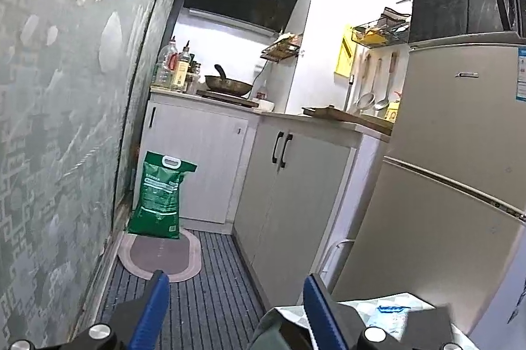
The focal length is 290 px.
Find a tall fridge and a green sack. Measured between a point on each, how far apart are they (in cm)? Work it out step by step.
Tall fridge: pixel (473, 164), depth ≈ 37.2 cm
Green sack: pixel (156, 212), depth ≈ 138.3 cm
Offset across the image ≈ 82.4 cm
Depth offset = 138.3 − 37.2 = 101.1 cm
Total distance = √(offset across the image² + depth offset²) = √(82.4² + 101.1²) = 130.4 cm
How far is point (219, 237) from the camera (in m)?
1.607
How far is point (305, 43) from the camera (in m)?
1.359
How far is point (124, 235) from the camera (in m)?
1.310
